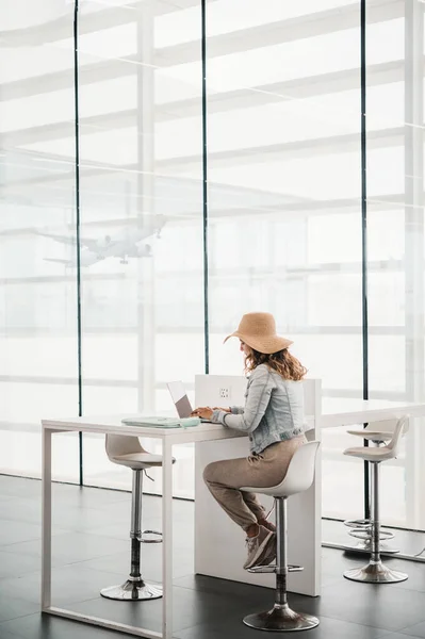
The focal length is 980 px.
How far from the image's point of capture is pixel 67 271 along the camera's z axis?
31.4 ft

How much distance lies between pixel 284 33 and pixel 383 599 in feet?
15.8

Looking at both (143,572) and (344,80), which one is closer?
(143,572)

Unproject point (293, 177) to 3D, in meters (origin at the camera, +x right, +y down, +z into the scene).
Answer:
(0.67, -1.17, 8.09)

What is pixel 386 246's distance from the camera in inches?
294

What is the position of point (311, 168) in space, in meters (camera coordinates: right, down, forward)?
(0.80, -1.22, 7.97)

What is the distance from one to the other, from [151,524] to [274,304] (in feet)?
6.95

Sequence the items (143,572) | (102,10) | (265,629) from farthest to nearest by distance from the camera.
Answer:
1. (102,10)
2. (143,572)
3. (265,629)

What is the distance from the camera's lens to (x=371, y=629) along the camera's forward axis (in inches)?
183

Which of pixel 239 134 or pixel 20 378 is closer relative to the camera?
pixel 239 134

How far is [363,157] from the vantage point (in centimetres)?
751

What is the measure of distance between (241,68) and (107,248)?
2.15m

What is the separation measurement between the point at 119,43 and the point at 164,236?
1.91 m

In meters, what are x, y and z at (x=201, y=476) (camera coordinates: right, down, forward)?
(-0.06, 0.93, 5.80)

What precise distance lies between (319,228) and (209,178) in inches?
48.2

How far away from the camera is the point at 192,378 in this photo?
8.86 m

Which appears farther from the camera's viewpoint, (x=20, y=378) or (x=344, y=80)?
(x=20, y=378)

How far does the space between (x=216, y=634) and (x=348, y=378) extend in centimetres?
347

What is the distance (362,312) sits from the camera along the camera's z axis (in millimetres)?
7547

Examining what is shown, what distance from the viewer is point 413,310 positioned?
7.36 m

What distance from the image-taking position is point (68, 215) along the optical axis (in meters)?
9.52

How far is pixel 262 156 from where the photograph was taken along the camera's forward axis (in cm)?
831

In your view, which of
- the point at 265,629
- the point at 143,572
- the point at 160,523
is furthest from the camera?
the point at 160,523
